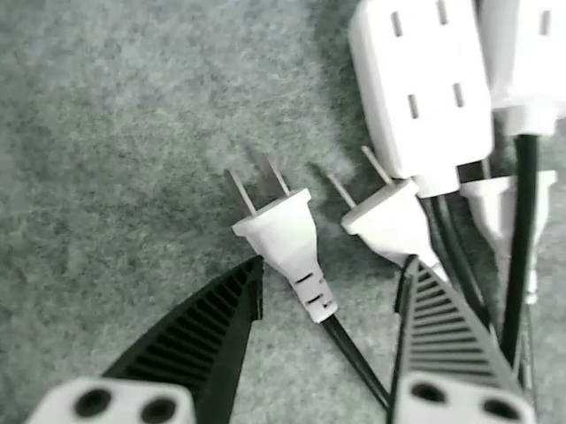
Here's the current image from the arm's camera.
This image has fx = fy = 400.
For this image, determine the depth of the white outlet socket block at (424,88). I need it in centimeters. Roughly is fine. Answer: 10 centimeters.
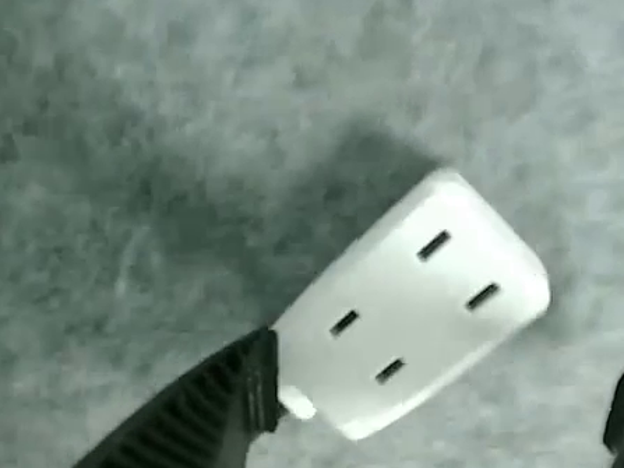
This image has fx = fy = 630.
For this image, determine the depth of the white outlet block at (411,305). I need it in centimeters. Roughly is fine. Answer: 12 centimeters.
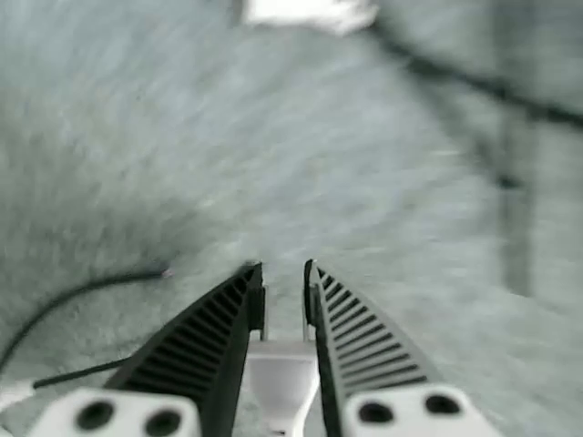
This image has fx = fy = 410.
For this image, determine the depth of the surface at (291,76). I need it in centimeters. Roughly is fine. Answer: 17 centimeters.
